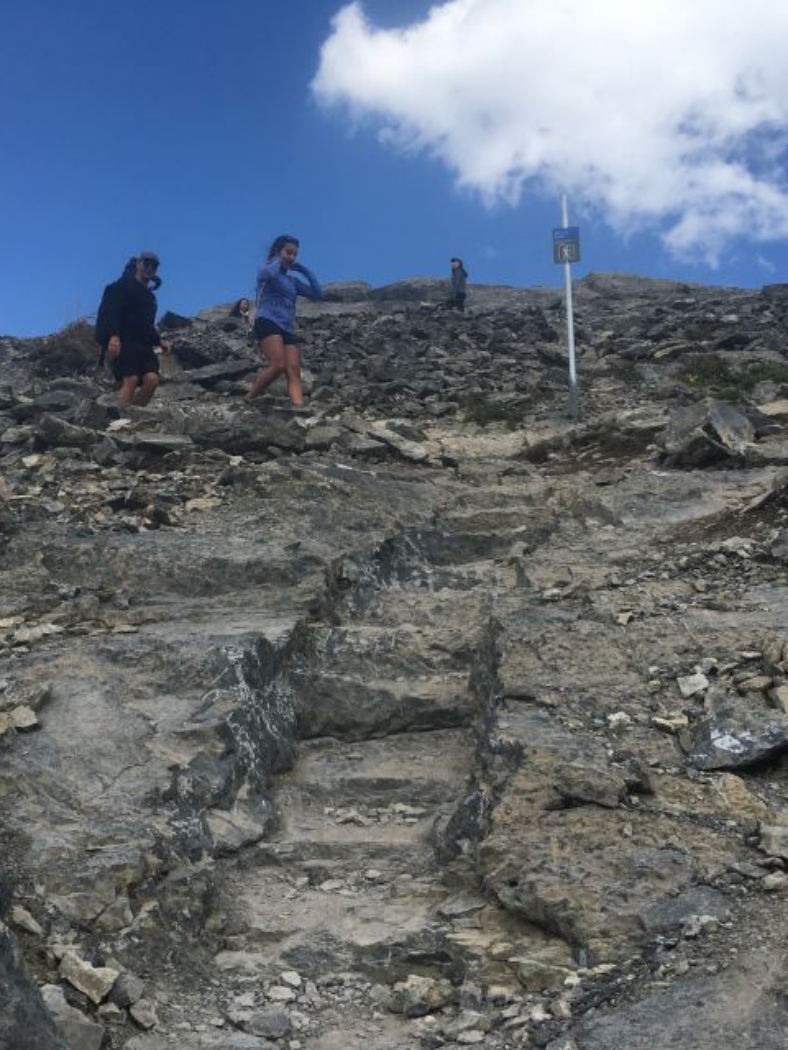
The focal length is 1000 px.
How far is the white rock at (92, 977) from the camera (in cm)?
431.6
